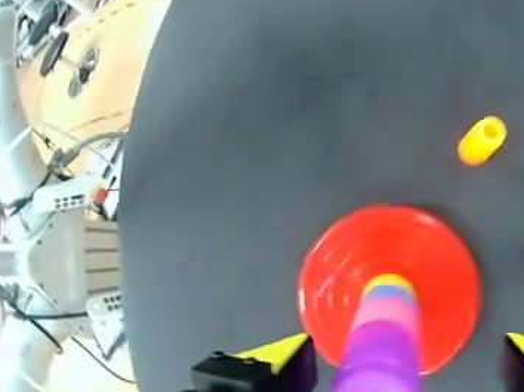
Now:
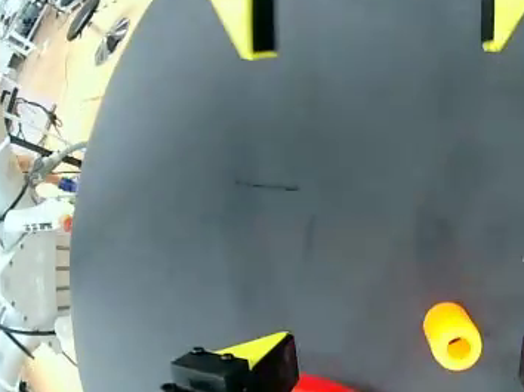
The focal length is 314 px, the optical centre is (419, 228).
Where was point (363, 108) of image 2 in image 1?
[394, 32]
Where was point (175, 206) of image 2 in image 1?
[253, 111]
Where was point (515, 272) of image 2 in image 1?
[510, 113]
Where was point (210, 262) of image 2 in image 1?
[292, 140]
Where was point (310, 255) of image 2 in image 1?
[375, 116]
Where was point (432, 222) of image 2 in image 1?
[452, 87]
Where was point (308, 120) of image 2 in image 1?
[359, 41]
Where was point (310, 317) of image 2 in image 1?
[380, 158]
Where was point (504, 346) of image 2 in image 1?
[516, 161]
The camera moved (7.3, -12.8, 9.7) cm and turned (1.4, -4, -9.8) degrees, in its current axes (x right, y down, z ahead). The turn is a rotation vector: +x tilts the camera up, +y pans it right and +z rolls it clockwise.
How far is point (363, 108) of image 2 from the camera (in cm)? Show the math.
Match in image 1: (394, 32)
Lens distortion: too large to triangulate
Depth ≈ 21.5 cm
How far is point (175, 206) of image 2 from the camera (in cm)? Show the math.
Match in image 1: (253, 111)
Lens distortion: too large to triangulate
Depth ≈ 20.8 cm
